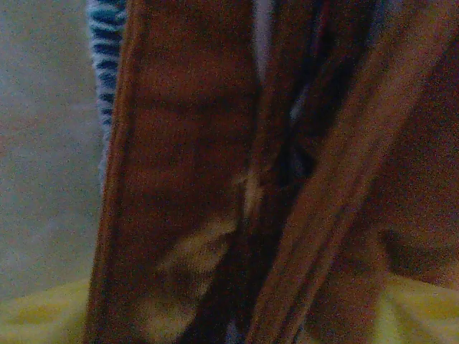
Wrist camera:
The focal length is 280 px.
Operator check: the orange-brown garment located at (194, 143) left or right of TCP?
For the orange-brown garment located at (194, 143), it's left.
